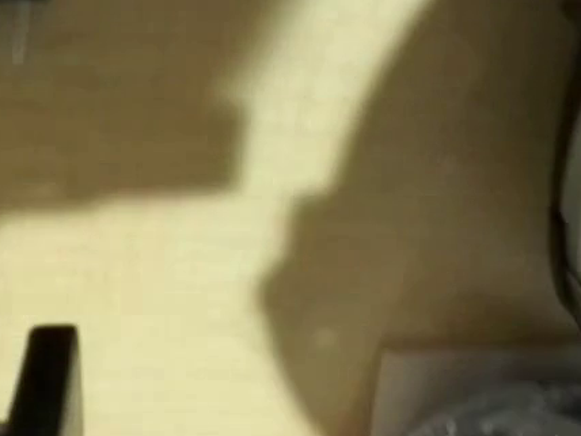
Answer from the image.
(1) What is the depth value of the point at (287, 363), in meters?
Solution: Approximately 0.373 meters.
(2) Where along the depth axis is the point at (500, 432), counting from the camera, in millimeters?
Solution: Approximately 380 millimeters.
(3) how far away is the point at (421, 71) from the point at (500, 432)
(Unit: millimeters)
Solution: Approximately 145 millimeters.
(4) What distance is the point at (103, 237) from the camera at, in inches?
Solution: Approximately 12.8 inches.
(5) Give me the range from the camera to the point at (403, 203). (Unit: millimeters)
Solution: Approximately 344 millimeters.
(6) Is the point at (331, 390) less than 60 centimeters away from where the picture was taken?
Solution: Yep.
